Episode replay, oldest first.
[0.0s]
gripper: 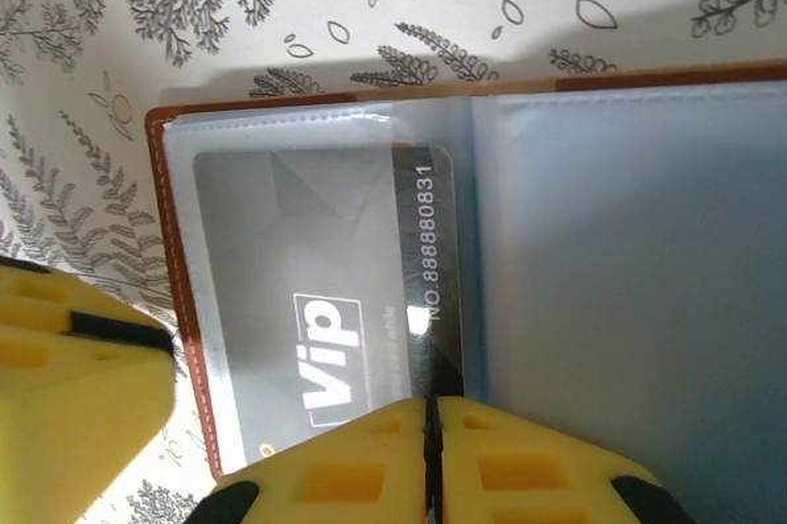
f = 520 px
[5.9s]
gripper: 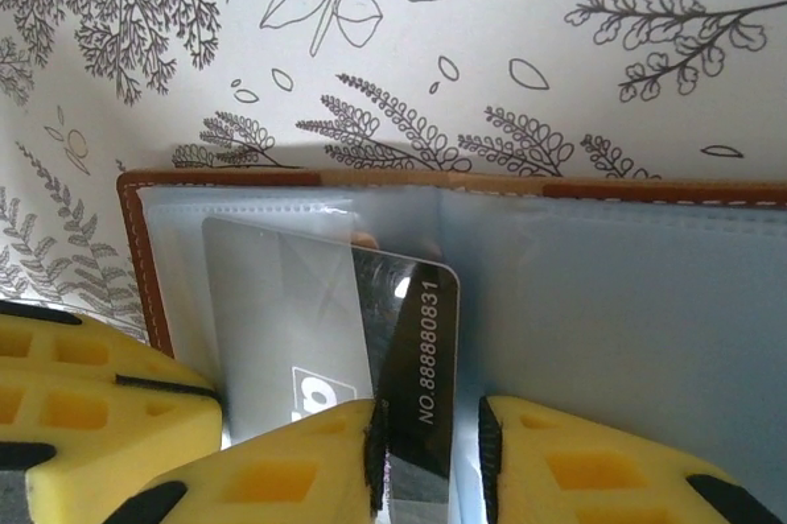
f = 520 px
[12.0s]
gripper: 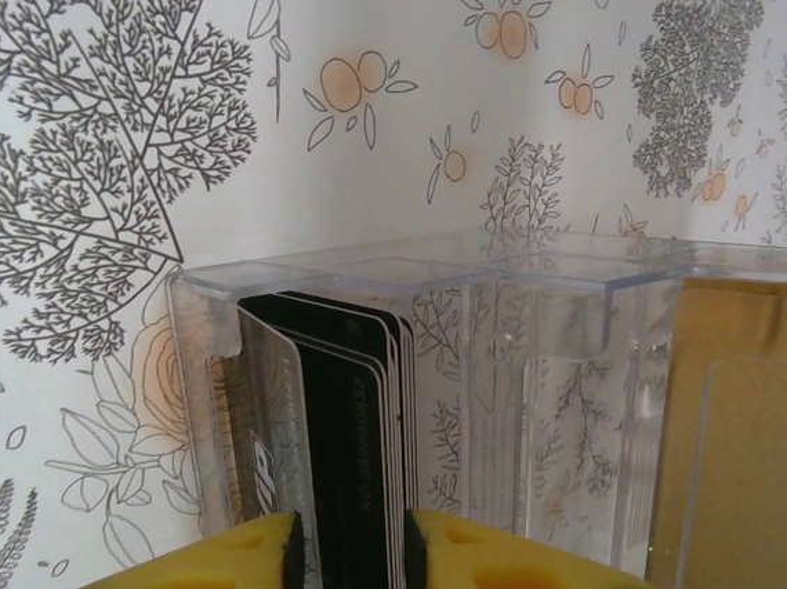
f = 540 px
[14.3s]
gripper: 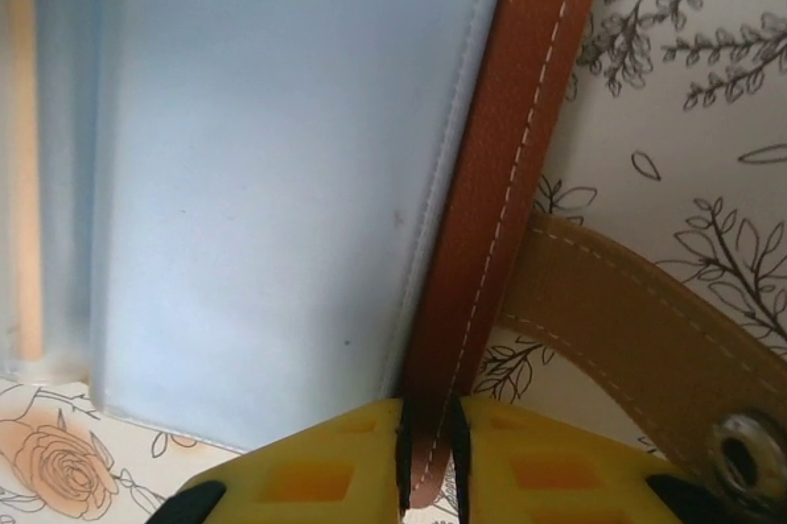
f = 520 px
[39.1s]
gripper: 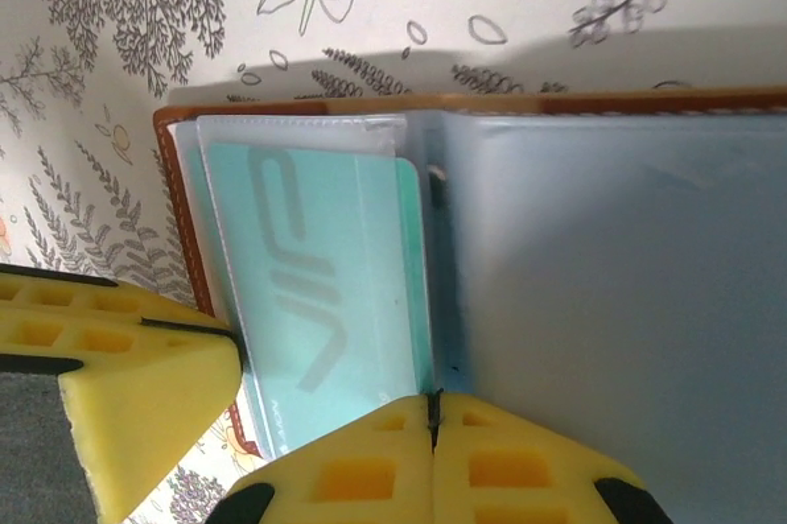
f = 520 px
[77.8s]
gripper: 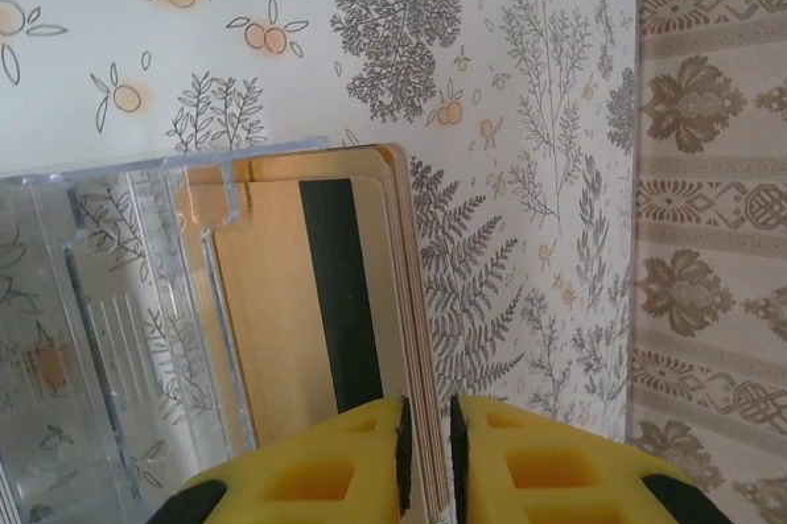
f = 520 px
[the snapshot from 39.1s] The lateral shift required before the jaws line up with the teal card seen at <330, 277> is 2 centimeters to the left.
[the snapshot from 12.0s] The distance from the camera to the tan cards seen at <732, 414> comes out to 10 centimeters.
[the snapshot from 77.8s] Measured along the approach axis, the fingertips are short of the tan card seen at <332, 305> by 2 centimeters.
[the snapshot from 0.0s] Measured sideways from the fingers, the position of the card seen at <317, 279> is 2 centimeters to the left.
